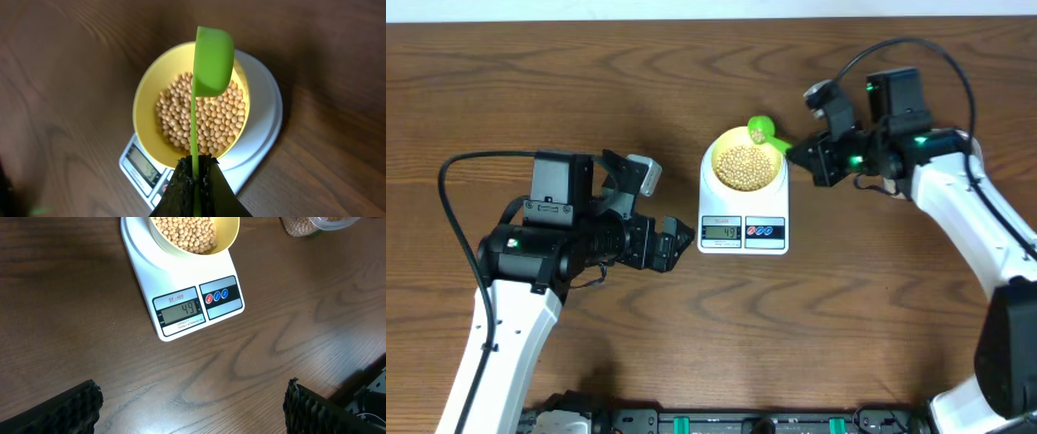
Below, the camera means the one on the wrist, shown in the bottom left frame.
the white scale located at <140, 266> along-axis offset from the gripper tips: 7.8 inches
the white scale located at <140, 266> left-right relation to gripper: Left
